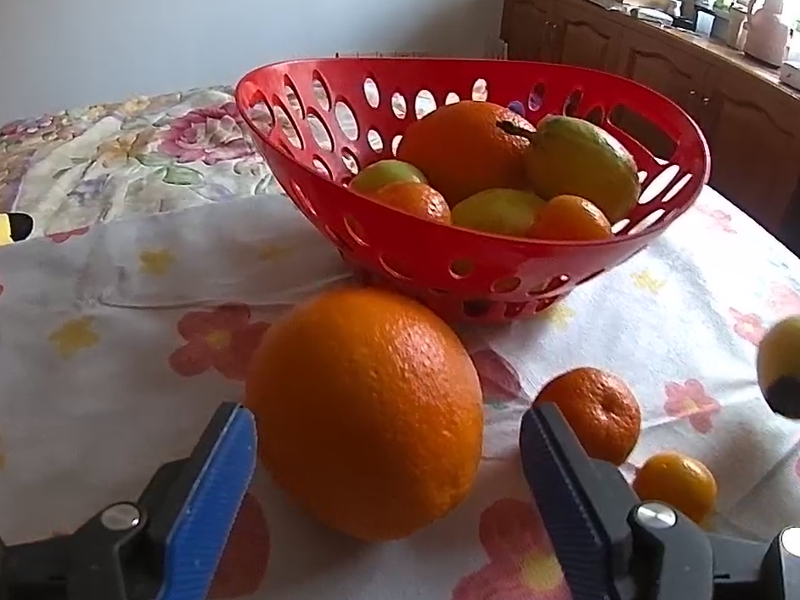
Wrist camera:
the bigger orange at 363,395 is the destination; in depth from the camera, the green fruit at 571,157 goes closer
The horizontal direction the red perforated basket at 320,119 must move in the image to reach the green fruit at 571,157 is right.
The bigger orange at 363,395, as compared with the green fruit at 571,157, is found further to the left in the image.
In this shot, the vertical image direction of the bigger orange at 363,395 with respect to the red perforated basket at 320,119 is down.
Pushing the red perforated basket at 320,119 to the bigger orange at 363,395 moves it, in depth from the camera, closer
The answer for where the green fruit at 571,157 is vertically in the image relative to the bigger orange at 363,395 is up.
